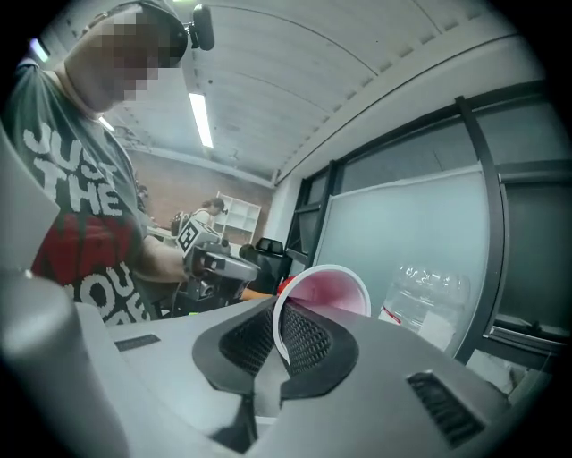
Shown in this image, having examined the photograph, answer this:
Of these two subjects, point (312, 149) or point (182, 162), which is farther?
point (182, 162)

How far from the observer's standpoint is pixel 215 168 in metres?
2.84

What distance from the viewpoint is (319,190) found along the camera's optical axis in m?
2.23

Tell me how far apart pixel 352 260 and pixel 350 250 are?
0.335 ft

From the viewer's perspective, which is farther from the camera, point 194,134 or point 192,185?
point 192,185

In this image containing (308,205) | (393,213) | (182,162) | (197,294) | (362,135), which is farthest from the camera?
(182,162)

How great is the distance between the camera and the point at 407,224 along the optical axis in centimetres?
79.9

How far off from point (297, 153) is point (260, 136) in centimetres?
70.4

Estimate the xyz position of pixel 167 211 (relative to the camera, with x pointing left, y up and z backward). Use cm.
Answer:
(267.4, 39.5, -251.7)

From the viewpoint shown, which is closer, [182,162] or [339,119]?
[339,119]

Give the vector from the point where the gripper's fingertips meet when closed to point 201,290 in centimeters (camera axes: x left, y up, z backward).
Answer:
(15.3, -6.5, -11.7)

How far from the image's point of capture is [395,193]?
934 mm

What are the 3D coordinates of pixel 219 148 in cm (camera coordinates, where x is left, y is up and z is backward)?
(140.7, 172.2, -251.0)

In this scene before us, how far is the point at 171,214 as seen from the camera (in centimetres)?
255.1

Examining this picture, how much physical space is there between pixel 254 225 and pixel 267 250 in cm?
168.3

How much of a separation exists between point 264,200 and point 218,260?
3.23m

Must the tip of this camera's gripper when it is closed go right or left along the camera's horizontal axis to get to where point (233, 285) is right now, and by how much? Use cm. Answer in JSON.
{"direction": "left", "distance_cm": 9.6}

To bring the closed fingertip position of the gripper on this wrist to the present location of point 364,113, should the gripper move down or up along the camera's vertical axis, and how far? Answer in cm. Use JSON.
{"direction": "up", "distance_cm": 116.5}

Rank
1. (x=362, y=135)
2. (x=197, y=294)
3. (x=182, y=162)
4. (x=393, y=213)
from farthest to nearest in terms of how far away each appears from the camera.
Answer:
(x=182, y=162) > (x=362, y=135) > (x=393, y=213) > (x=197, y=294)

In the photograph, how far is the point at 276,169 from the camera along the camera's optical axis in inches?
120.31

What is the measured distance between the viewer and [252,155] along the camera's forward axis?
8.625 ft

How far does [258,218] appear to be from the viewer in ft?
10.76

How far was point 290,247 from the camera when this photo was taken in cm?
254.8

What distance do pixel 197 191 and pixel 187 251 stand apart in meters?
3.26

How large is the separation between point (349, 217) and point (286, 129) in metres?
1.57

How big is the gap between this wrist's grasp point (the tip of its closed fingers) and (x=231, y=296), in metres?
0.20

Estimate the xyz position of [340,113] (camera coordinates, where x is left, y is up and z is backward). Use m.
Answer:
(-0.631, 1.300, -1.184)
